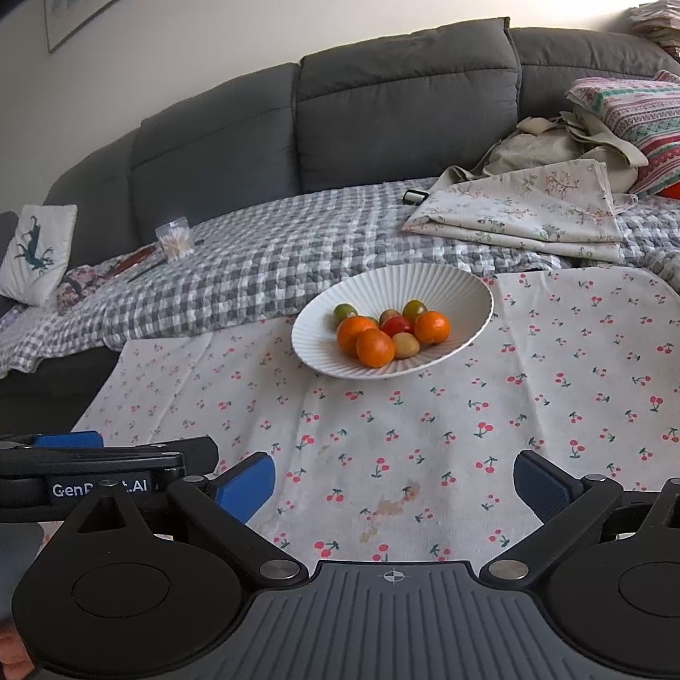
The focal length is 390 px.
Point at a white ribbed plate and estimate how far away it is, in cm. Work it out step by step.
Position in the image: (451, 291)
Endpoints: (292, 346), (492, 296)
Size in the image = √((492 - 292)² + (346 - 296)²) = 206 px
Actual size ≈ 21.3 cm
Depth = focal length × actual size / size in the image = 390 × 21.3 / 206 = 40.3 cm
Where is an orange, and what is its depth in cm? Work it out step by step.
Position in the image: (375, 348)
Endpoints: (355, 348), (394, 348)
Size in the image = 394 - 355 = 39 px
Actual size ≈ 3.5 cm
Depth = focal length × actual size / size in the image = 390 × 3.5 / 39 = 35.0 cm
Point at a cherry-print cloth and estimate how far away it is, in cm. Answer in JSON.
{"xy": [593, 369], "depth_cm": 33.3}
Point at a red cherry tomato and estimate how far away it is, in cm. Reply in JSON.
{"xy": [398, 324], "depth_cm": 39.7}
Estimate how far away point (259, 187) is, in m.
0.92
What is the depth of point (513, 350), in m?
0.38
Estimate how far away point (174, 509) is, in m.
0.08
